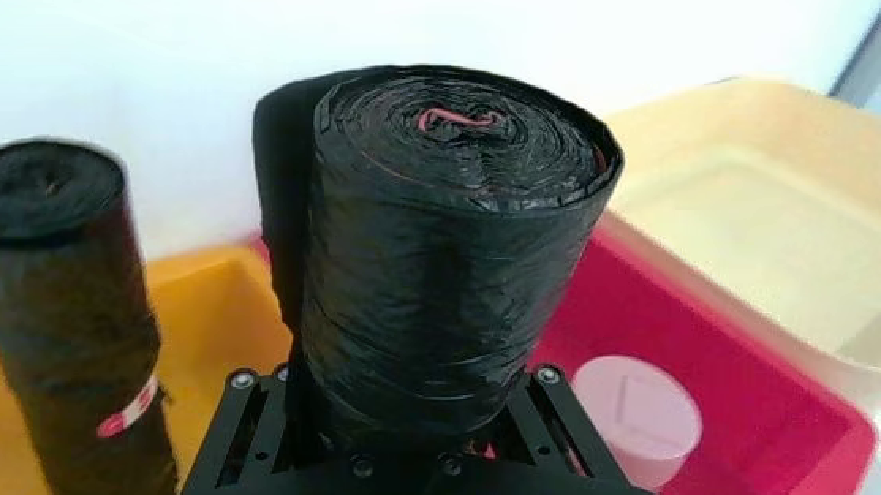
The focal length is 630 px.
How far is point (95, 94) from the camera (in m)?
0.21
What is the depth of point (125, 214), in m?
0.17
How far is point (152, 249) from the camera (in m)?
0.28
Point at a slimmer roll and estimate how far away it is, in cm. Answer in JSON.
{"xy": [32, 222], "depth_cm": 15.5}
